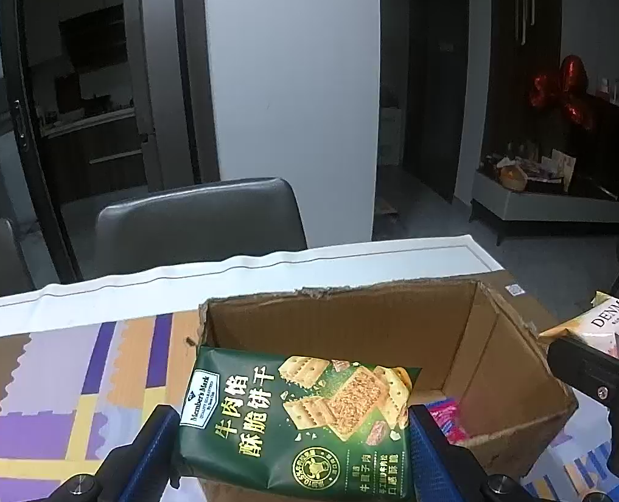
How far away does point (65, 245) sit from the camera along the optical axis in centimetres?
139.1

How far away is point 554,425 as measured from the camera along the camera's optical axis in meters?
0.176

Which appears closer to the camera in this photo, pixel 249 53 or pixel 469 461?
pixel 469 461

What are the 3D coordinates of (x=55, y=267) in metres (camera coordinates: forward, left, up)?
(1.387, 1.123, -0.028)

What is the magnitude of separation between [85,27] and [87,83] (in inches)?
23.23

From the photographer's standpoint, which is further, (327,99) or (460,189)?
(460,189)

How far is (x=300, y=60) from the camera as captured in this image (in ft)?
3.878

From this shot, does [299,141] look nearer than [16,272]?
No

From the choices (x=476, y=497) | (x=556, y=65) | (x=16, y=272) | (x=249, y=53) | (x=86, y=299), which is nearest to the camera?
(x=476, y=497)

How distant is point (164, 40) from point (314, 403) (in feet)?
4.750

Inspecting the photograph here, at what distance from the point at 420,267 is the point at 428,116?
9.270 ft

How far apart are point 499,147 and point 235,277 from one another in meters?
2.389

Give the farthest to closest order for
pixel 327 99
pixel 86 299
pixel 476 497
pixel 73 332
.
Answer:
pixel 327 99, pixel 86 299, pixel 73 332, pixel 476 497

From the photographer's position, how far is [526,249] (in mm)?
2235

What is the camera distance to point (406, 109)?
3361 millimetres

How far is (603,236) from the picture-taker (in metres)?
2.562

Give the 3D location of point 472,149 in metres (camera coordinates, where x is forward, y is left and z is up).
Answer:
(2.451, -1.163, 0.761)

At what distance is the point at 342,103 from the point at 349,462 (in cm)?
134.3

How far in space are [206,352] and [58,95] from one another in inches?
155.05

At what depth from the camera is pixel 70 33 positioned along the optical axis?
96.11 inches

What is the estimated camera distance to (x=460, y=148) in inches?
103.04

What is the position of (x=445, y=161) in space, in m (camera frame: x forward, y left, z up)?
(2.867, -1.100, 0.760)

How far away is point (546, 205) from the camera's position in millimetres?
2142
